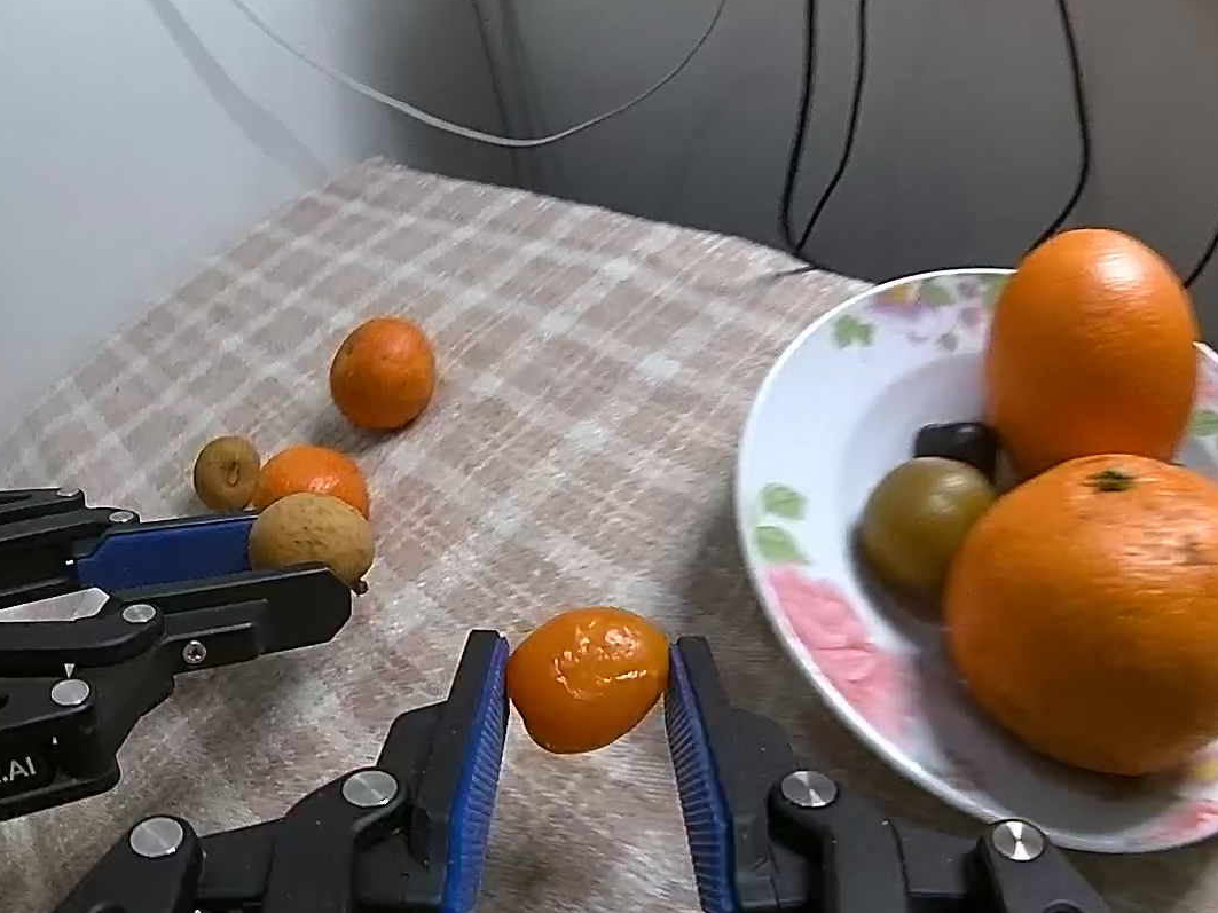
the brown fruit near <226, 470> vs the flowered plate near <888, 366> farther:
brown fruit
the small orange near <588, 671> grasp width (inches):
1.1
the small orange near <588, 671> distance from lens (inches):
4.4
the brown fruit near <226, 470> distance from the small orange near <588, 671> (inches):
6.7
